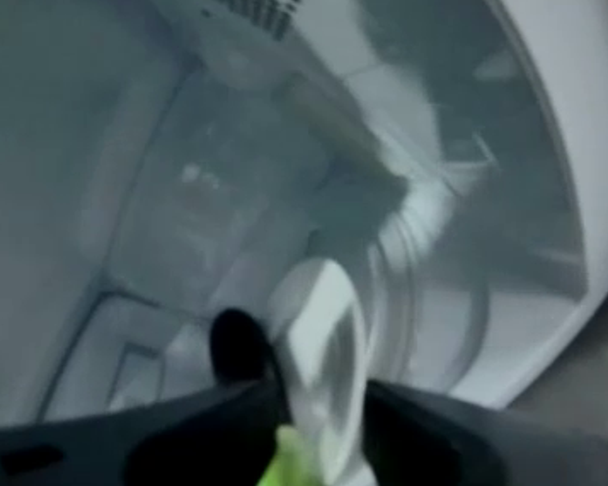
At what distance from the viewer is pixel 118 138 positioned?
7.40 inches

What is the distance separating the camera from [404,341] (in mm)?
98

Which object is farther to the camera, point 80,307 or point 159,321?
point 159,321

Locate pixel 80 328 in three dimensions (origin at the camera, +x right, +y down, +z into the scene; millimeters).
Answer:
(-231, 84, 209)

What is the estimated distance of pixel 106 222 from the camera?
0.224 m

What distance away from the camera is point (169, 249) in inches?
10.87

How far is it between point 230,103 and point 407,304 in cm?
22.5

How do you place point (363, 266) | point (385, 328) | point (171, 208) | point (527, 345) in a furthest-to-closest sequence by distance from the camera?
1. point (171, 208)
2. point (363, 266)
3. point (385, 328)
4. point (527, 345)

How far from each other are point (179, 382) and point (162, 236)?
0.548 feet

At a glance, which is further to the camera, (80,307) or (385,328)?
(80,307)

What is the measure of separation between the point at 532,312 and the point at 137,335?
35.0 cm

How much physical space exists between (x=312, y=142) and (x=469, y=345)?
234 millimetres

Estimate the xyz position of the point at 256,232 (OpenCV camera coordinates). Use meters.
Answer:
(-0.056, -0.012, 0.298)

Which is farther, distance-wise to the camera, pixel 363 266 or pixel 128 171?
pixel 128 171

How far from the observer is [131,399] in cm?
21.0

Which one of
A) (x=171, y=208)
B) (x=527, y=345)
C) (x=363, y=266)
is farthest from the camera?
(x=171, y=208)

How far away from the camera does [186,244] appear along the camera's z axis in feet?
0.920

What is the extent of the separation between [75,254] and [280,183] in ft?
0.713

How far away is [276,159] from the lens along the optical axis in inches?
10.16

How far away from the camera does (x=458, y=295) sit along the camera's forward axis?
0.086 metres

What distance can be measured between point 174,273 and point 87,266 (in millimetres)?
99

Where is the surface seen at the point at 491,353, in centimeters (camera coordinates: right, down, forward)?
(6.5, 3.8, 7.2)

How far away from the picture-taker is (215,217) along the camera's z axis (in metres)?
0.276
